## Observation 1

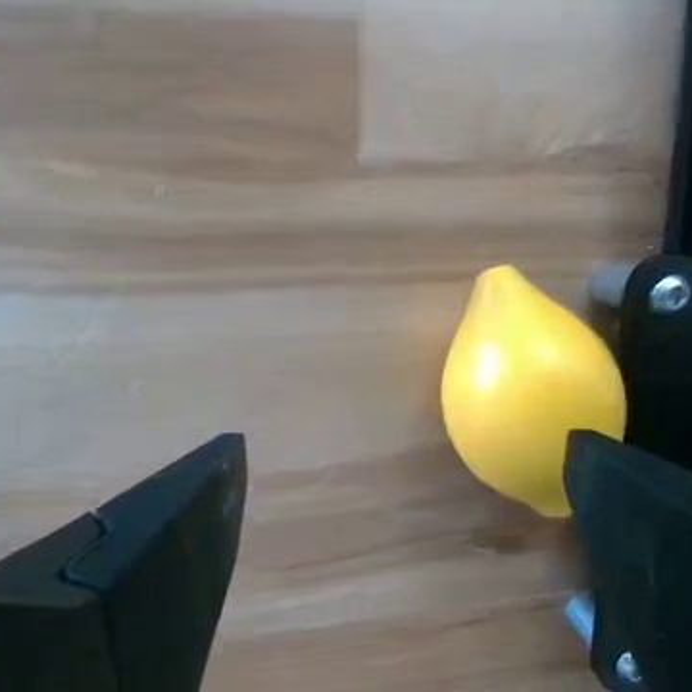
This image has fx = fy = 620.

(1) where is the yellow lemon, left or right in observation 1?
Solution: right
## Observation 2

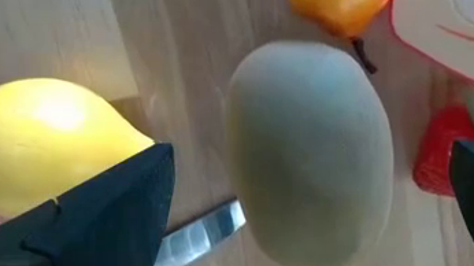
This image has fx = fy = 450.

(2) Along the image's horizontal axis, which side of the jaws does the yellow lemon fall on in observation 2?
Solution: left
